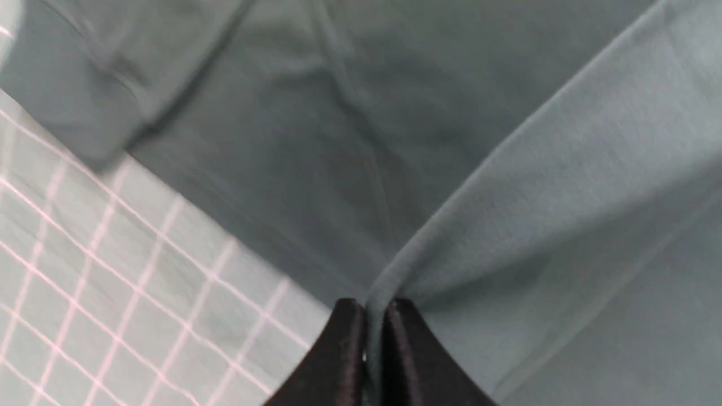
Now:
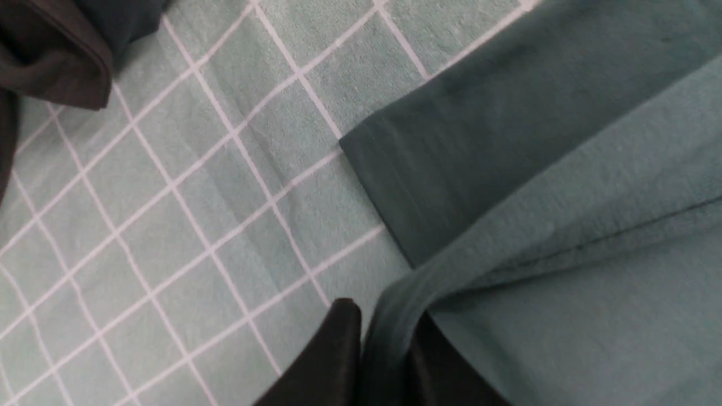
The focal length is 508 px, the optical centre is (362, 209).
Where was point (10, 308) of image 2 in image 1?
out of view
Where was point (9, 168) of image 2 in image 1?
out of view
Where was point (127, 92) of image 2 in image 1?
out of view
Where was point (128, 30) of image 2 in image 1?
out of view
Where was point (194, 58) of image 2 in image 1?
out of view
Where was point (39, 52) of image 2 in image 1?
out of view
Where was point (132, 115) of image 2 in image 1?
out of view
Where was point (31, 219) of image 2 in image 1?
out of view
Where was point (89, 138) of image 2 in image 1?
out of view
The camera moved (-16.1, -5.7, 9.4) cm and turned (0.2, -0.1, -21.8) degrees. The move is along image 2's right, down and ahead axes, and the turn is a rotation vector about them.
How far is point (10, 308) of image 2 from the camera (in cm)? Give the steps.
Match in image 1: out of view, so can't triangulate
Depth by eye ≈ 34.3 cm
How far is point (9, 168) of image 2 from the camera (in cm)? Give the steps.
Match in image 1: out of view, so can't triangulate
Depth by eye ≈ 31.7 cm
